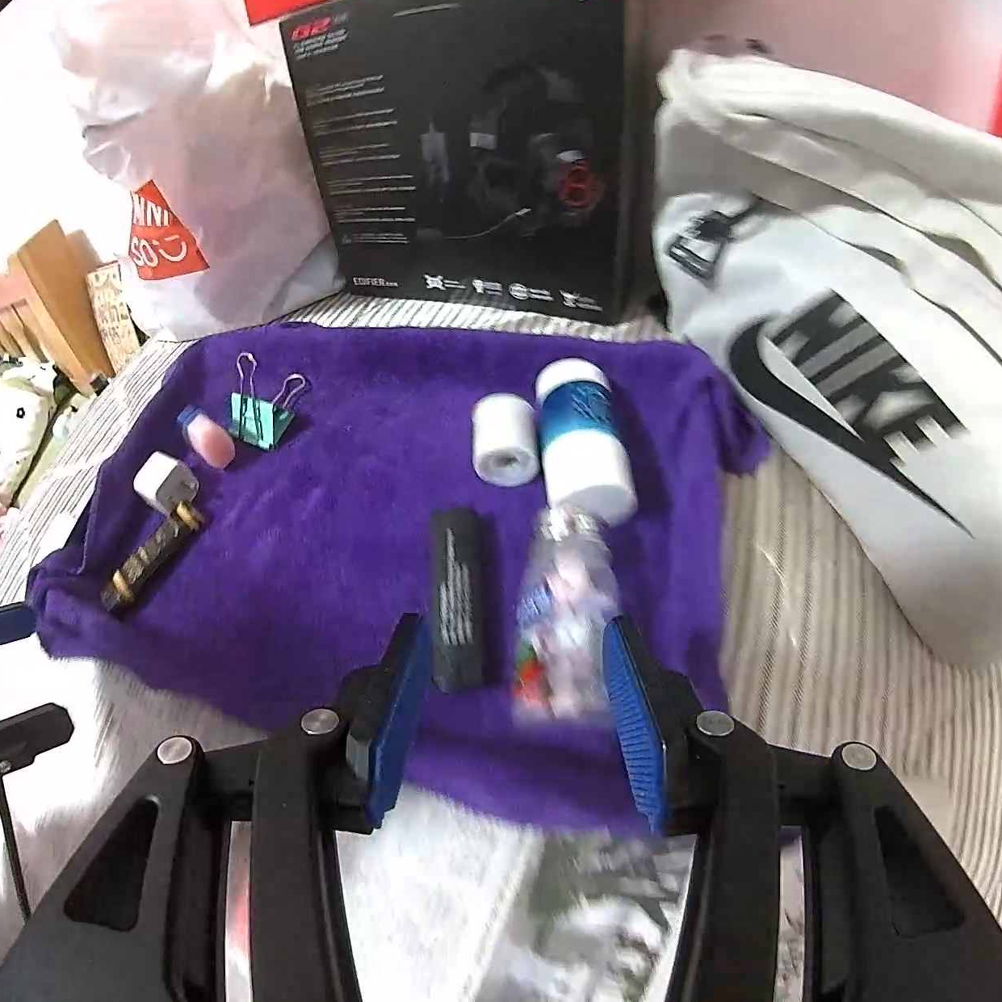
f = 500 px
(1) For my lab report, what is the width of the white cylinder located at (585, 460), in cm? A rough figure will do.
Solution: 3 centimetres
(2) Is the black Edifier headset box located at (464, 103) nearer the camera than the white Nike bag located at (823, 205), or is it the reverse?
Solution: The white Nike bag
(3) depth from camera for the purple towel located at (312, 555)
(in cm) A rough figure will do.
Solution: 22 centimetres
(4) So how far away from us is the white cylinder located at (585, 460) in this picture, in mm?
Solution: 197 millimetres
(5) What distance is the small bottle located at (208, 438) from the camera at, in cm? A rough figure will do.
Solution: 24 centimetres
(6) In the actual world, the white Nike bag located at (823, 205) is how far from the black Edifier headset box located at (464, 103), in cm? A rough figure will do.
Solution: 20 centimetres
